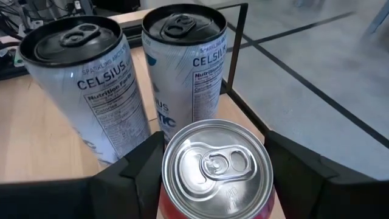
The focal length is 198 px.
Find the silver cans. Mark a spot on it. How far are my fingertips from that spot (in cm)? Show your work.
Where the fingertips would meet: at (213, 143), depth ≈ 10.9 cm
Silver cans: at (97, 91), depth ≈ 11.3 cm
Forward = object depth - fingertip depth = 11.3 - 10.9 = 0.4 cm
Right of the fingertips ≈ -6.7 cm
Down from the fingertips ≈ -2.9 cm
Distance = √(forward² + right² + down²) = √(0.4² + (-6.7)² + (-2.9)²) = 7.3 cm
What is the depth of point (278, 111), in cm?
146.9
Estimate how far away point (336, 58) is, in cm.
193.0
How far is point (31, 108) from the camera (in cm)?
34.9
